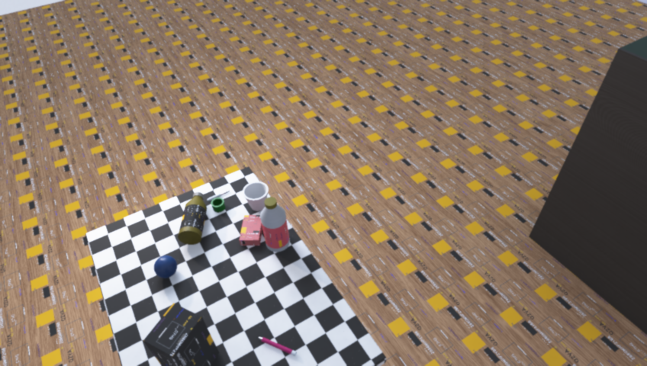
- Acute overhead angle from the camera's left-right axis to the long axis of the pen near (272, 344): 24°
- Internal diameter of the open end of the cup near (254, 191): 0.064 m
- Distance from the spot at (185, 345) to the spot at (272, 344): 0.214 m
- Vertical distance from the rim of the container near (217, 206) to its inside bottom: 0.023 m
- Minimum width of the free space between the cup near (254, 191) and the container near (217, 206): 0.068 m
